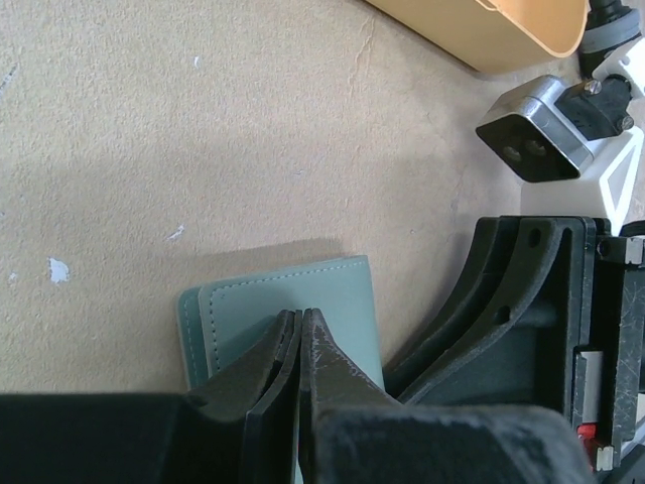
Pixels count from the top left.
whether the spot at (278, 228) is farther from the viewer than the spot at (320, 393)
Yes

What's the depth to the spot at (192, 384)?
It's about 14.7 cm away.

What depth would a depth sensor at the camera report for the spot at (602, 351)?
Roughly 16.1 cm from the viewpoint.

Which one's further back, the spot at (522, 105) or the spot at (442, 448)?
the spot at (522, 105)

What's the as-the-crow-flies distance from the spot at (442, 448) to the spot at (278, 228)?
approx 14.4 cm

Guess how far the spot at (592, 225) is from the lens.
It's 16.2 cm away.

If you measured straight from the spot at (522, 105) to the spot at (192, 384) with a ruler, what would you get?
Close to 16.5 cm.

